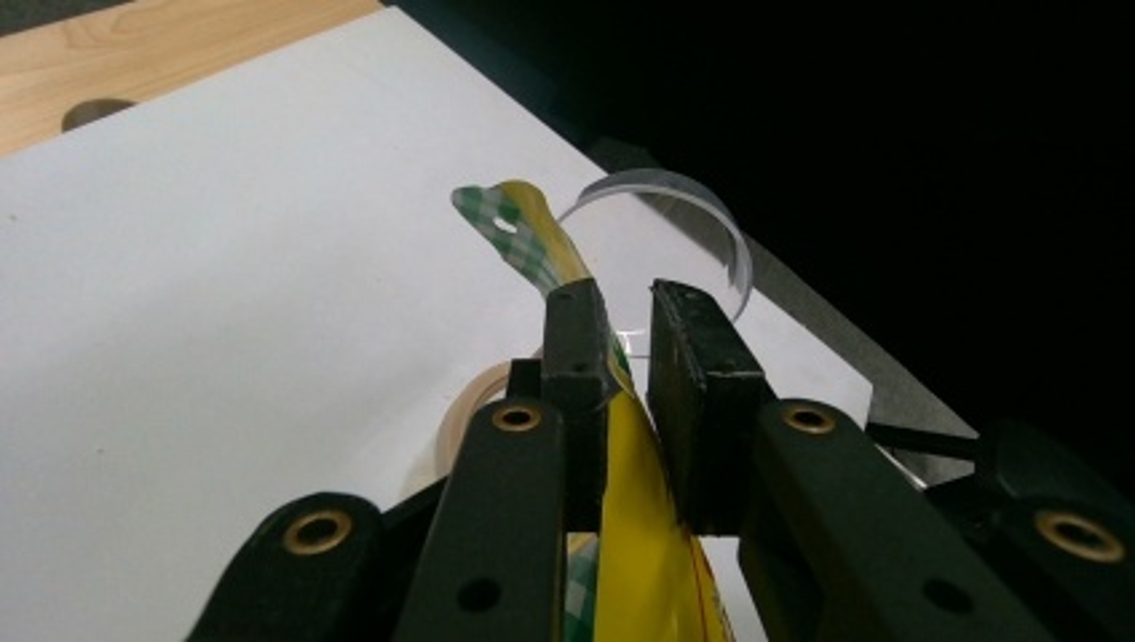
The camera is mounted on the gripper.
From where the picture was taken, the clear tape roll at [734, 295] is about 215 millimeters away.
